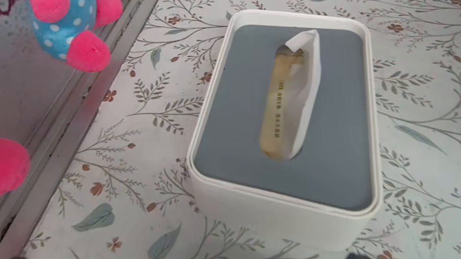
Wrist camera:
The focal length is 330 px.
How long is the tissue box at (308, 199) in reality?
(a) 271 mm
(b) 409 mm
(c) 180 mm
(c)
